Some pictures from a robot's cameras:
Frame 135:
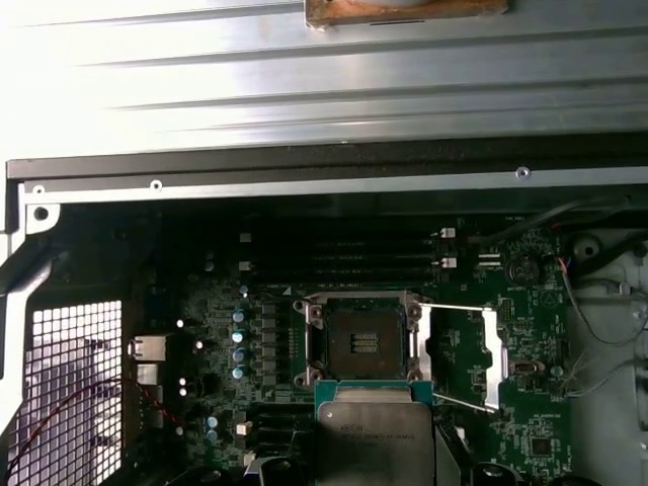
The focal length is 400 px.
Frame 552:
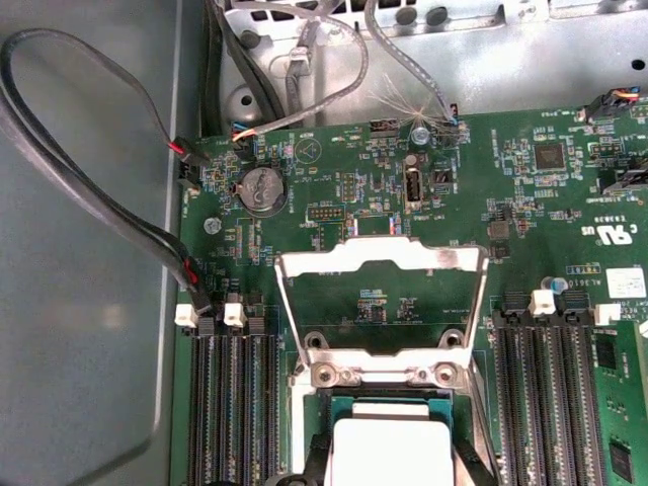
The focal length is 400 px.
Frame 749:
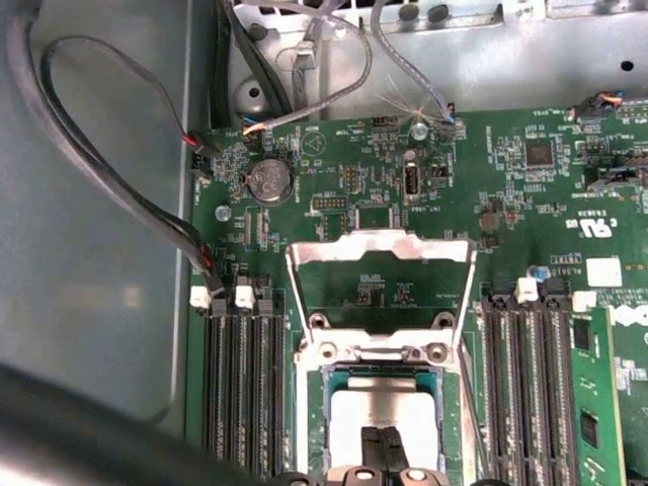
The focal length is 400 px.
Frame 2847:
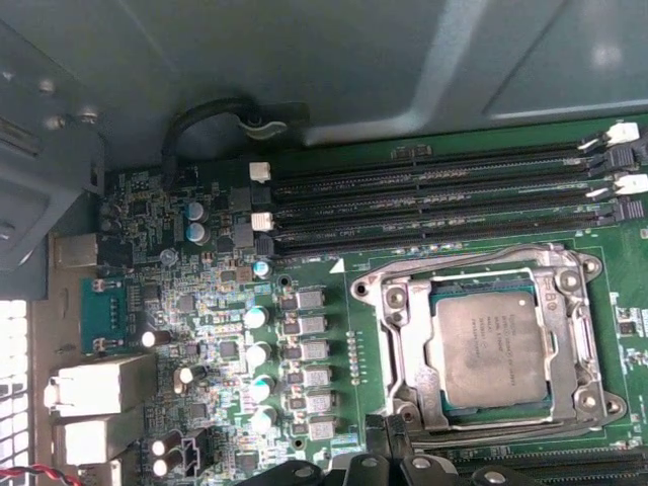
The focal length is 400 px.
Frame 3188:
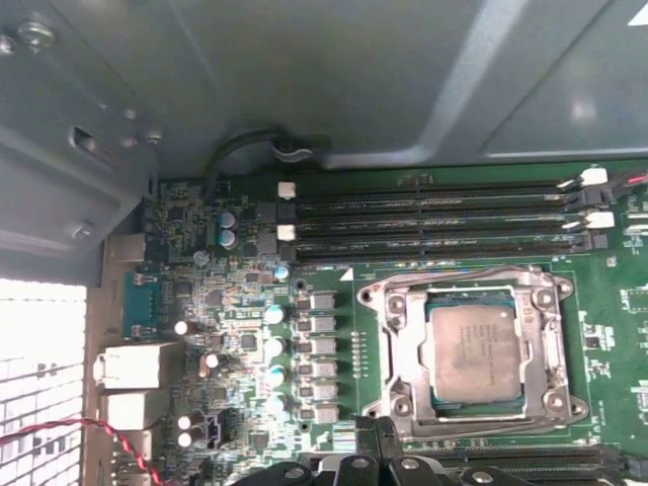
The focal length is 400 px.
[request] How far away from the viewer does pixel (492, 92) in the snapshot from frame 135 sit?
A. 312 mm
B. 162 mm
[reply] A
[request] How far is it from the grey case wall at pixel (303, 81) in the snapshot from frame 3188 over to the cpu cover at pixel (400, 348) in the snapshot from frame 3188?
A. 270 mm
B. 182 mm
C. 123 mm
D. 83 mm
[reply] C
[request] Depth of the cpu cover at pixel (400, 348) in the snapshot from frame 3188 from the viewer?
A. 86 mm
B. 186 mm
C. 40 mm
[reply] B
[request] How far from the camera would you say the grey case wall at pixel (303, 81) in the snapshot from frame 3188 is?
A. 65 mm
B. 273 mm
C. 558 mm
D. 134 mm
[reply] D
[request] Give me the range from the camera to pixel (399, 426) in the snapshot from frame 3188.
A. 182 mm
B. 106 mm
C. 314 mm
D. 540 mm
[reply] A
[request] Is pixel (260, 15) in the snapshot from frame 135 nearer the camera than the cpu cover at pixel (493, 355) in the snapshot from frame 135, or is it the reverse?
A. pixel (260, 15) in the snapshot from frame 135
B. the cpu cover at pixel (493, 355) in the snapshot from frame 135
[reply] B
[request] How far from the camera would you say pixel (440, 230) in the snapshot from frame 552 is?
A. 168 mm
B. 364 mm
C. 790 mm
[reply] A
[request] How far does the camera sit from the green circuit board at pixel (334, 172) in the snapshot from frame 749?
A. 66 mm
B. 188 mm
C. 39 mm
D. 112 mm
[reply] B
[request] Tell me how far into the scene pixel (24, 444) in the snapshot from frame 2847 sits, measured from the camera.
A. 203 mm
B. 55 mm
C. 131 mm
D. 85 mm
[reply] C
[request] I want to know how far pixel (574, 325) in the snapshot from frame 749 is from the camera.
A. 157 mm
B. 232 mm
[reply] A
